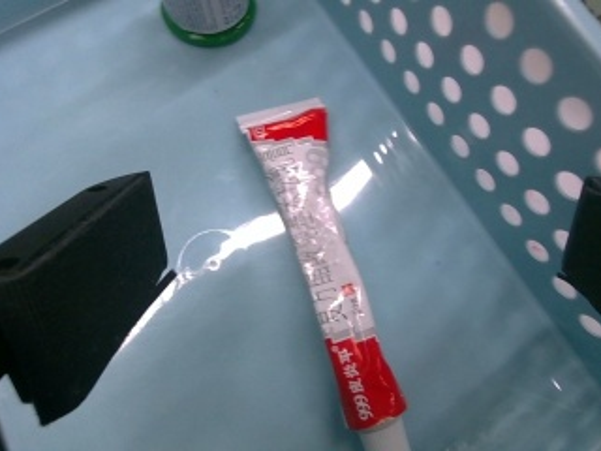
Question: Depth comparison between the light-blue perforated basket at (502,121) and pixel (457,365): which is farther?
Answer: Pixel (457,365) is deeper.

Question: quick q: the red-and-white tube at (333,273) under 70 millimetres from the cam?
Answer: No

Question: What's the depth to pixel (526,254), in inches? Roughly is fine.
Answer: Depth: 5 inches.

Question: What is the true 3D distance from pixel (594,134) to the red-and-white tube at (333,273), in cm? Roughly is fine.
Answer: The distance is about 8 centimetres.

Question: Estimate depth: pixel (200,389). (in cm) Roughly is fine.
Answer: Its depth is about 15 centimetres.

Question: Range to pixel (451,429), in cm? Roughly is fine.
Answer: 14 centimetres or so.

